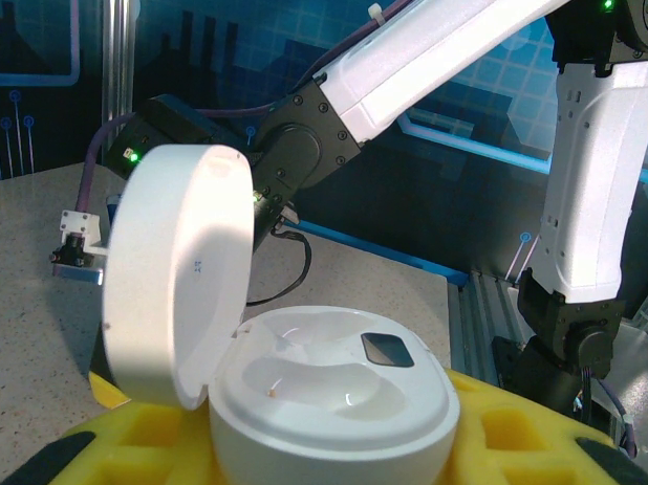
Which is closer to where the photo was taken from, the white charging case at (332,400) or point (371,274)?
white charging case at (332,400)
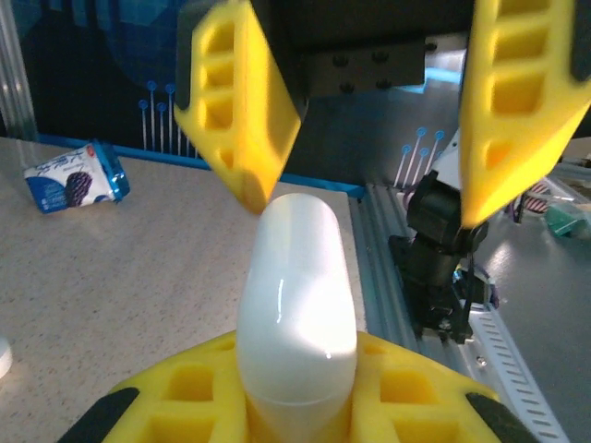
Which is closer to where the photo was taken from, the blue packet at (78,176) or point (361,372)?
point (361,372)
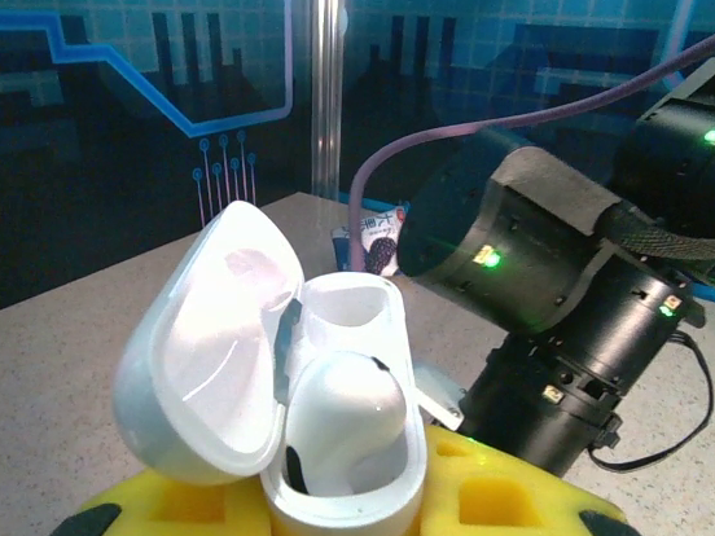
Which is closer to where the photo was taken from, the charging case at (347,496) or point (84,92)?
charging case at (347,496)
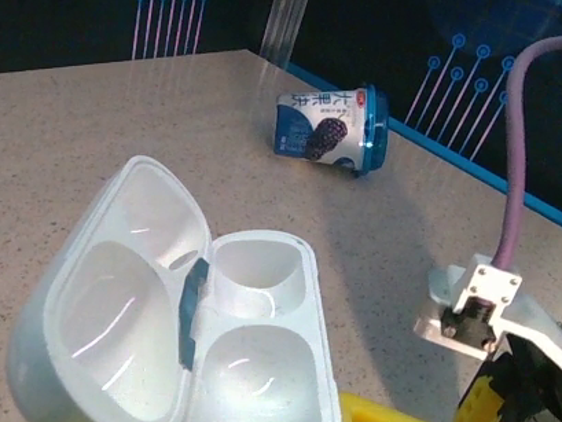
Which is closer to where the photo was taken from, the open white charging case at (253,373) or the blue can at (331,128)?
open white charging case
